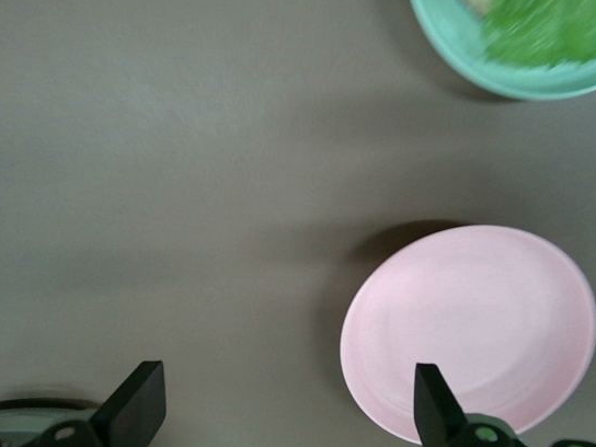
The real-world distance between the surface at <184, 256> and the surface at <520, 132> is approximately 0.274 m.
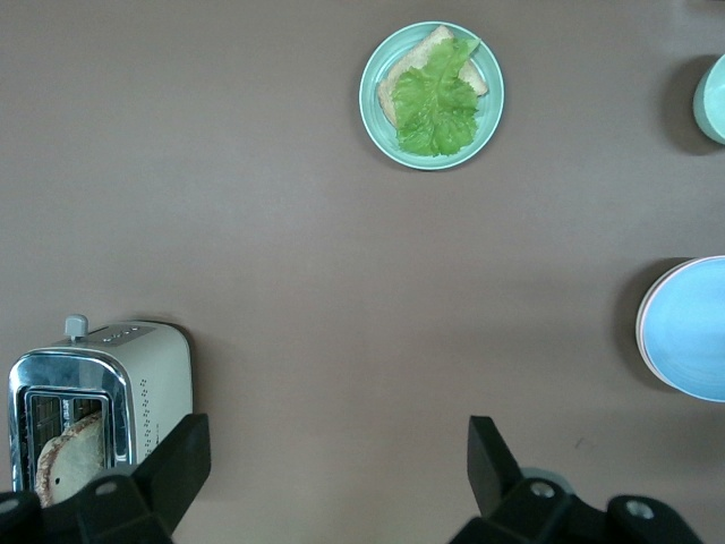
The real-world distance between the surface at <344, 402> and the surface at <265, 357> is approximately 0.141 m.
